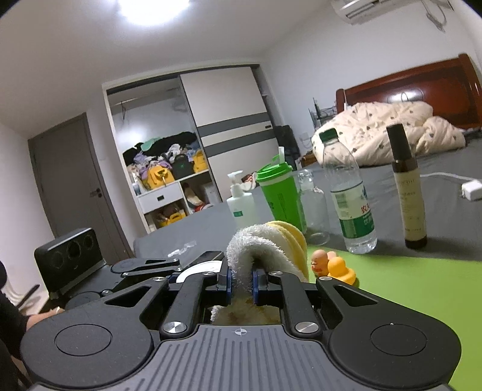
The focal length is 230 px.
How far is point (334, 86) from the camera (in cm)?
195.4
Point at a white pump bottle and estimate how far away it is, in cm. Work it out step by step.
Location: (241, 201)
Endpoints: (227, 204), (252, 195)
Size in the image = √((252 - 227)² + (204 - 195)²) = 27 px
Actual size ≈ 6.1 cm
Distance = focal length · actual size / size in the image = 230 · 6.1 / 27 = 52.0 cm
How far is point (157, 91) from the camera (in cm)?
239.9
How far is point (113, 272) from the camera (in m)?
0.224
